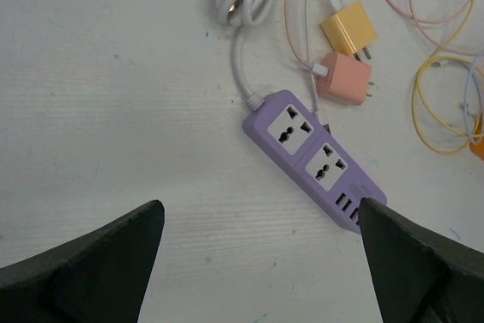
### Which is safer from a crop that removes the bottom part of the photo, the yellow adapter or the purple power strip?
the yellow adapter

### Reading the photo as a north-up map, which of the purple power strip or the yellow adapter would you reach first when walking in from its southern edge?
the purple power strip

